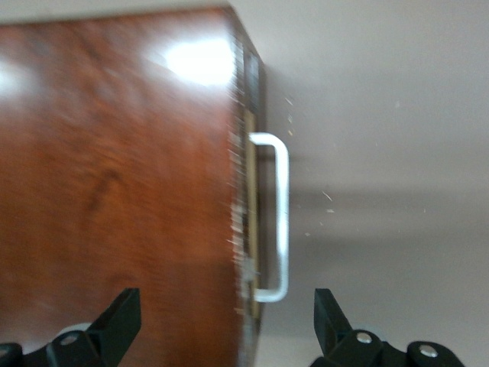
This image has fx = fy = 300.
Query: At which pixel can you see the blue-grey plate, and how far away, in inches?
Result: can't see any blue-grey plate
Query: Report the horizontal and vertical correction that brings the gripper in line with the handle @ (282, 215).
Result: 1.7 inches to the right, 0.9 inches up
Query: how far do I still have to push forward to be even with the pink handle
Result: no pink handle in view
